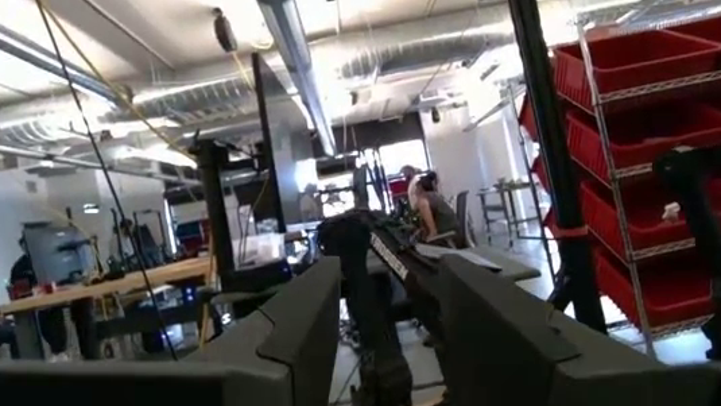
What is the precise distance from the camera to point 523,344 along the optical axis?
6.7 centimetres

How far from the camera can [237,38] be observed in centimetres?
423.8

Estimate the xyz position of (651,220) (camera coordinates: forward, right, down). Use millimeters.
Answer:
(1916, 1274, 76)

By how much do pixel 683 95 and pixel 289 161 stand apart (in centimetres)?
184.2

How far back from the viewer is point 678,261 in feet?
6.35

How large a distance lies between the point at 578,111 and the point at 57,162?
17.124 ft

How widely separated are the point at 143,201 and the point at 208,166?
4425 millimetres

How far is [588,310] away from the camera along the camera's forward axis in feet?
2.37

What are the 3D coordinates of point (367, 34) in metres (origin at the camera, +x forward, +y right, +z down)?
(4.336, 0.064, -1.679)

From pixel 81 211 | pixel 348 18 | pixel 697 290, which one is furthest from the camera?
pixel 81 211

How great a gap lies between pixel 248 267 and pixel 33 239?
3.72 meters

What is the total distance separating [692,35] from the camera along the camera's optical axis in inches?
82.26

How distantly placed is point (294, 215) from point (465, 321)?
1.08m

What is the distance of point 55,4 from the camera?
3318 mm

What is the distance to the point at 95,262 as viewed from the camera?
3654mm

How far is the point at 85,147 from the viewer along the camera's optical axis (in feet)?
15.93

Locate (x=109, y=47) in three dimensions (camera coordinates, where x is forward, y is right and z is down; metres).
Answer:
(3.964, -2.322, -1.435)

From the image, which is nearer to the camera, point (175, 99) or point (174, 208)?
point (175, 99)

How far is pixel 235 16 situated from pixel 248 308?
3547 mm

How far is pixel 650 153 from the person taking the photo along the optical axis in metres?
1.86

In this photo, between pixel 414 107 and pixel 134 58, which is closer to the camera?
pixel 134 58

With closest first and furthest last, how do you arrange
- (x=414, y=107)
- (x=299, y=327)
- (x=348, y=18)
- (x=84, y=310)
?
(x=299, y=327), (x=84, y=310), (x=348, y=18), (x=414, y=107)

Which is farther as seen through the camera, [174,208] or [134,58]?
[174,208]
